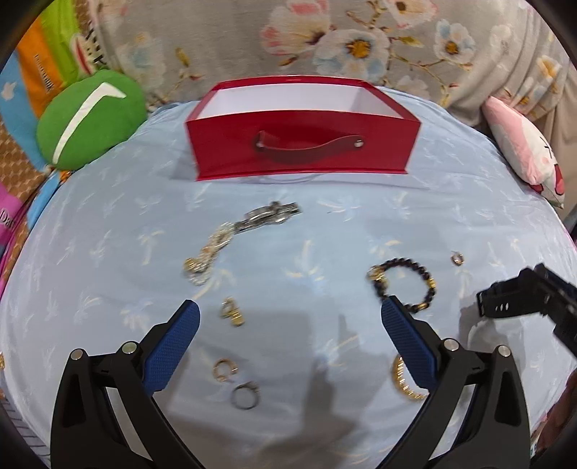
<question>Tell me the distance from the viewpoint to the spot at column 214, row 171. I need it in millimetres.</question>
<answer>Roughly 294 millimetres.</answer>
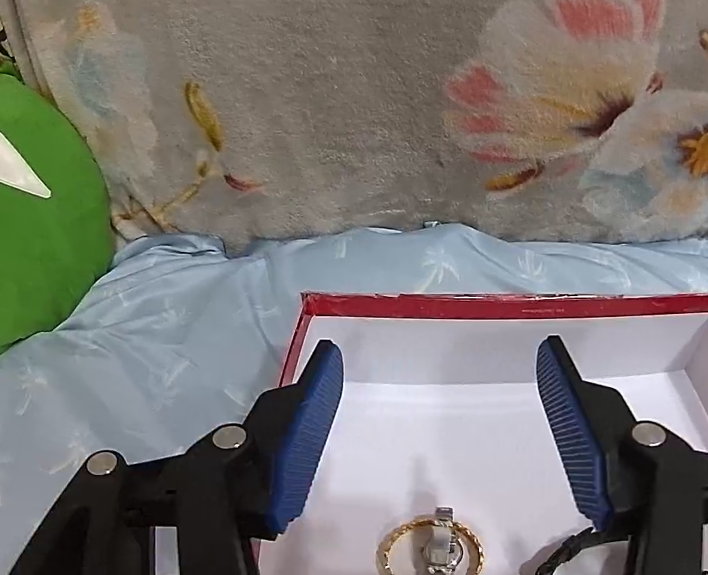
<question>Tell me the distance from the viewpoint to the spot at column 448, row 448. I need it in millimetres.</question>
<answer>Roughly 308 millimetres.</answer>
